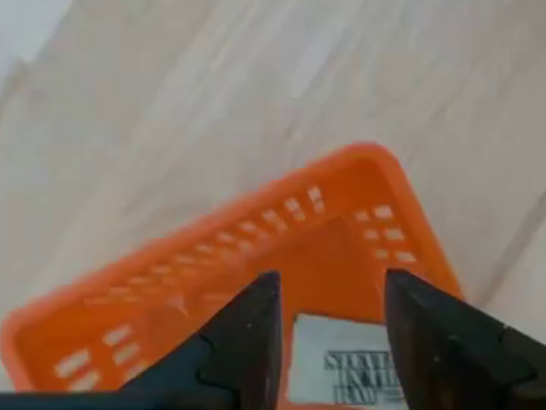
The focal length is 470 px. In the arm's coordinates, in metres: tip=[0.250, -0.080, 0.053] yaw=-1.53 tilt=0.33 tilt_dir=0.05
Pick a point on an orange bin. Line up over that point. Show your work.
Orange bin: at (329, 226)
Spot straight below the gripper: (315, 252)
Offset right in the image ≈ 0.005 m
Offset up in the image ≈ 0.009 m
Image right, in the arm's axes = (cos(yaw), sin(yaw)) = (cos(-1.53), sin(-1.53)) = (0.041, -0.999)
Image up, in the arm's axes = (-sin(yaw), cos(yaw)) = (0.999, 0.041)
Move = offset right × image right + offset up × image up = 0.005 × (0.041, -0.999) + 0.009 × (0.999, 0.041) = (0.009, -0.005) m
Target = tip + move = (0.250, -0.080) + (0.009, -0.005) = (0.259, -0.085) m
Distance to move = √(0.009² + (-0.005)²) = 0.010 m
Lined up before moving (within 0.02 m)? 0.010 < 0.02, so yes
